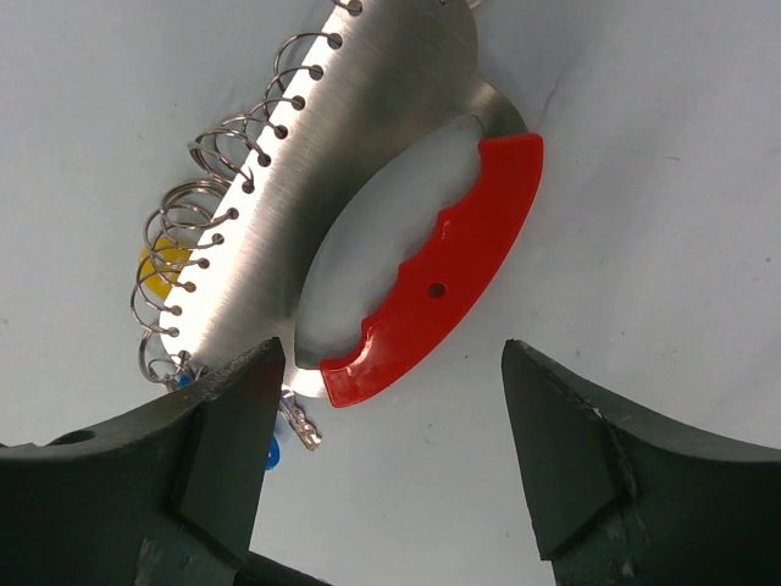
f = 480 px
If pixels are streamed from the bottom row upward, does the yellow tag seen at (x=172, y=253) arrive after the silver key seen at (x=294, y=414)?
yes
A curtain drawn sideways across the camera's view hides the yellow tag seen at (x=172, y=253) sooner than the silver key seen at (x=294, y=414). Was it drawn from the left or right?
left
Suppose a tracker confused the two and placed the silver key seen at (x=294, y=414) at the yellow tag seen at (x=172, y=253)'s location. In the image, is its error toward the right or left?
left
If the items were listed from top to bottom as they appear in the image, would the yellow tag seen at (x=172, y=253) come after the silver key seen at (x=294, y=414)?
no
